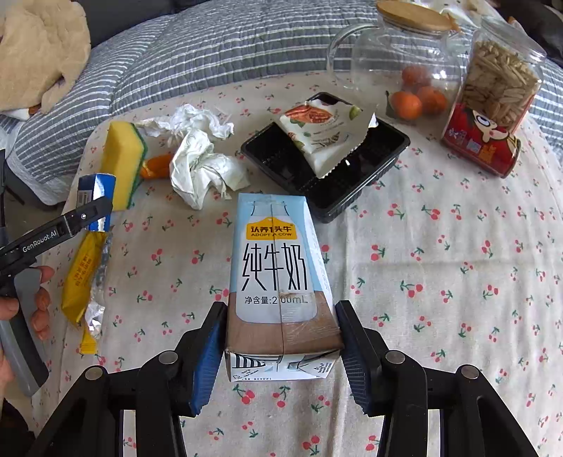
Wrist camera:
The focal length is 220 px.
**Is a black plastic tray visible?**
yes

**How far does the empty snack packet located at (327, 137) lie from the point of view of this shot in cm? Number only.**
20.9

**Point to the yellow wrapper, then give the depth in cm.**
(83, 278), 22.1cm

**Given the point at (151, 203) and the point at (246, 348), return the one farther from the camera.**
point at (151, 203)

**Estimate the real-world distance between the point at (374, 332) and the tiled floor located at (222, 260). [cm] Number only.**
no tiled floor in view

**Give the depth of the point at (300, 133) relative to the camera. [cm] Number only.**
21.6

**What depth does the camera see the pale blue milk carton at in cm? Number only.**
11.5

